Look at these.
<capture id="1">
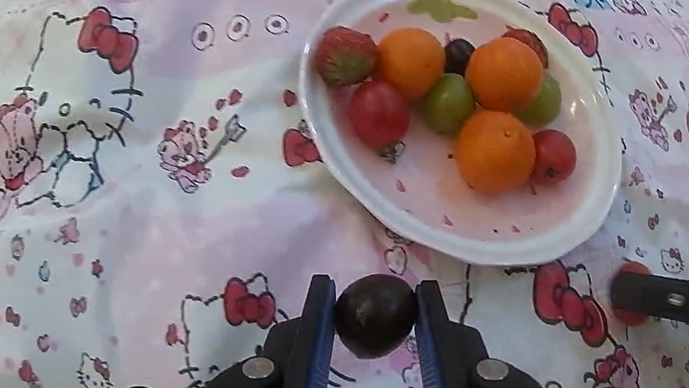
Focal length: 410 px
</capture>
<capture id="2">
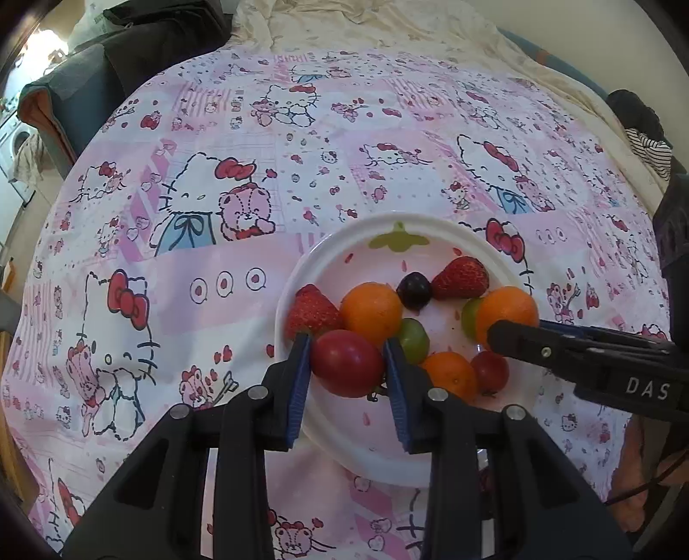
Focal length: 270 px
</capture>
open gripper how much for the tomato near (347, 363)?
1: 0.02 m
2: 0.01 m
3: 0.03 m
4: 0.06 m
3: 0.03 m
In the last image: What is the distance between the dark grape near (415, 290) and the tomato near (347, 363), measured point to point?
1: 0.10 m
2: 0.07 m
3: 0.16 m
1: 0.10 m
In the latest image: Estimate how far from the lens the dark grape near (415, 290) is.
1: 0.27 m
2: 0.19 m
2: 0.19 m
